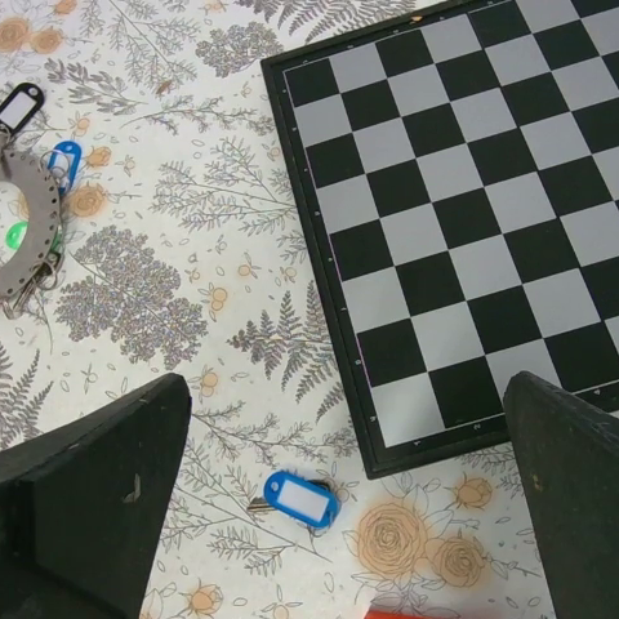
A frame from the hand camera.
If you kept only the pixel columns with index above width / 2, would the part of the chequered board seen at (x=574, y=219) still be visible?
yes
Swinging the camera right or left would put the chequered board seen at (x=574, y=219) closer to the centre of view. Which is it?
right
